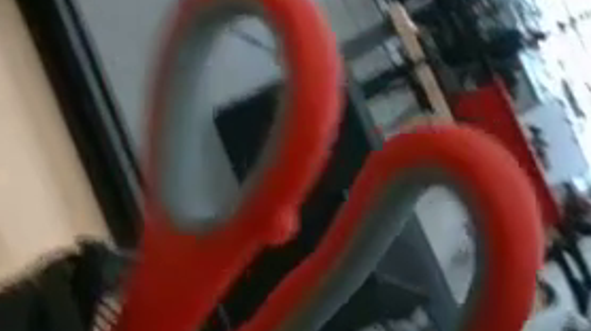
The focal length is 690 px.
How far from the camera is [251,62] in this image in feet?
10.68

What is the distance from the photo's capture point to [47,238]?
30.0 cm

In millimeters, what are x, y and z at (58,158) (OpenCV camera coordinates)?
(-106, -2, 331)

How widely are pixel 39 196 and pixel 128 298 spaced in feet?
0.64

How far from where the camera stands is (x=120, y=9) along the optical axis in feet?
7.70

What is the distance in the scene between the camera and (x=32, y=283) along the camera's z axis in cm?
14.2

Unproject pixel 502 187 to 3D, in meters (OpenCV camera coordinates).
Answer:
(0.027, 0.003, 0.087)

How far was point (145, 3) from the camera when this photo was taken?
2.52 meters

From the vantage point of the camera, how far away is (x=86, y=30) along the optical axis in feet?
1.20

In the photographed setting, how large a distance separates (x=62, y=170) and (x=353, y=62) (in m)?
2.32

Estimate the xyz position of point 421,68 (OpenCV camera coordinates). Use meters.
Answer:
(0.431, -0.323, 2.341)

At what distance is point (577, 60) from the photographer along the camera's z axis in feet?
10.42

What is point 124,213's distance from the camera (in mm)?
338

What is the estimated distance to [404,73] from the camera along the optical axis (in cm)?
272.6
